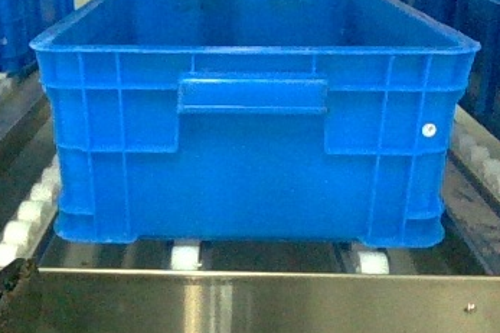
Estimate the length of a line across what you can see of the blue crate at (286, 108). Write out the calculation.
True size ≈ 28.9 cm
Endpoints: (53, 106), (453, 111)
Size in pixels = sqrt((453 - 53)^2 + (111 - 106)^2) = 400 px
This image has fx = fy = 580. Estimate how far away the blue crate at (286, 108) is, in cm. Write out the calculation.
Depth = focal length * true size / size in pixels = 580 * 28.9 / 400 = 41.9 cm
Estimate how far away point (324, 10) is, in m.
0.801
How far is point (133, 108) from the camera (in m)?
0.411
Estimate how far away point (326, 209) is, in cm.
44.2
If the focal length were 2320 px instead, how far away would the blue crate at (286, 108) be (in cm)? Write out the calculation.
Depth = focal length * true size / size in pixels = 2320 * 28.9 / 400 = 167.6 cm
